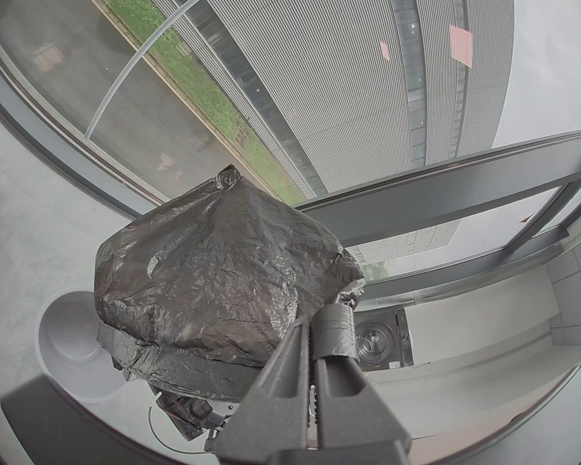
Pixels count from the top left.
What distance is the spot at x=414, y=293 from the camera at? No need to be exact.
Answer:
1.8 m
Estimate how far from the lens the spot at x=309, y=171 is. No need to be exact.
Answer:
0.6 m
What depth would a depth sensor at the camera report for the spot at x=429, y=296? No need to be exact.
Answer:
1.8 m
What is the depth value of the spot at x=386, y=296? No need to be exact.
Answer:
1.8 m
